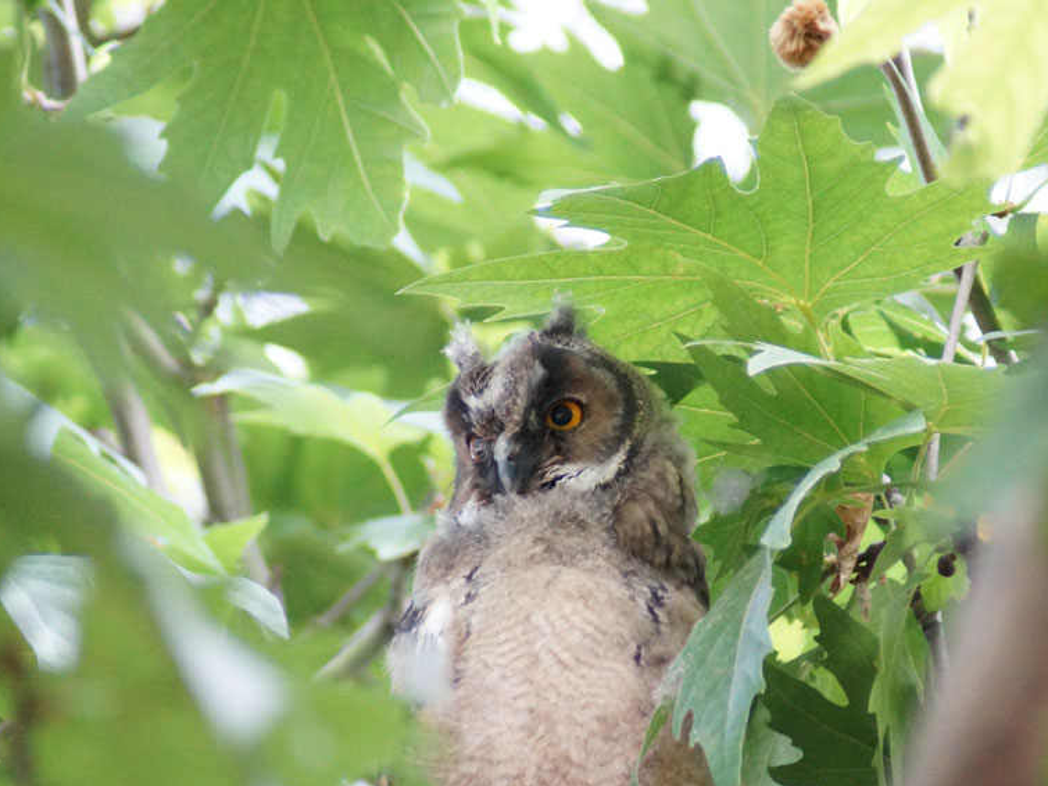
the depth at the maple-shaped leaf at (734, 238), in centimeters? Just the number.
91.7

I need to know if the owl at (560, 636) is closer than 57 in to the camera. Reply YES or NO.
YES

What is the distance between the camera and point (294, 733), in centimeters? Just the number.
52.1

